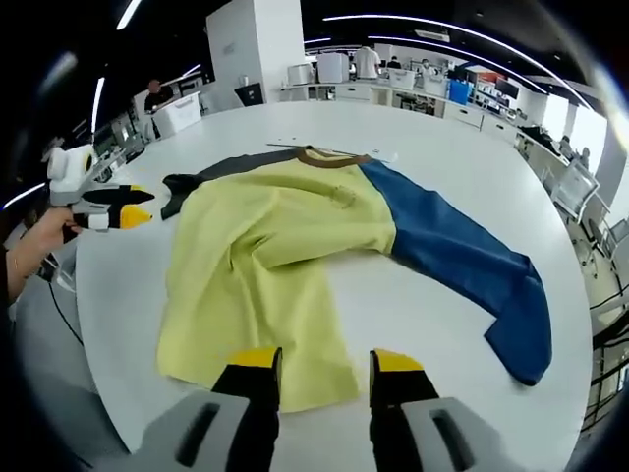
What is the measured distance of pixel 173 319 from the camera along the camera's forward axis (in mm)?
165

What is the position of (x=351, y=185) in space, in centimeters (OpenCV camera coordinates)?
(3.9, -9.2, 27.1)

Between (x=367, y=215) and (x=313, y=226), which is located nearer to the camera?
(x=313, y=226)

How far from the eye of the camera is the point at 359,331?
0.156m

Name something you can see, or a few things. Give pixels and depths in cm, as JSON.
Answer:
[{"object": "grey sleeve", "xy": [211, 171], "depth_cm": 36.2}, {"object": "blue sleeve", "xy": [472, 265], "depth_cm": 18.1}]

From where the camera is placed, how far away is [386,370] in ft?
0.277

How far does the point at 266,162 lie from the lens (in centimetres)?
35.5

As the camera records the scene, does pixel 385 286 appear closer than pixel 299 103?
Yes

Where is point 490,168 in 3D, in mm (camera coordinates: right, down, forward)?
(397, -199, 339)

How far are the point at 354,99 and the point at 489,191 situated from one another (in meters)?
2.081

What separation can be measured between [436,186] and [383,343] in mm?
260

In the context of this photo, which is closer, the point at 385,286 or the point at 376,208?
the point at 385,286

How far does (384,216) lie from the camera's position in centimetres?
23.1

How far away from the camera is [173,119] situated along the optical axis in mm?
833

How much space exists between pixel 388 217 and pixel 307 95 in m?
3.136

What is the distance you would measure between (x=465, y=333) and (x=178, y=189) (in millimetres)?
477

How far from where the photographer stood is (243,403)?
0.055 m

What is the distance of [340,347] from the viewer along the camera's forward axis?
14.6 centimetres
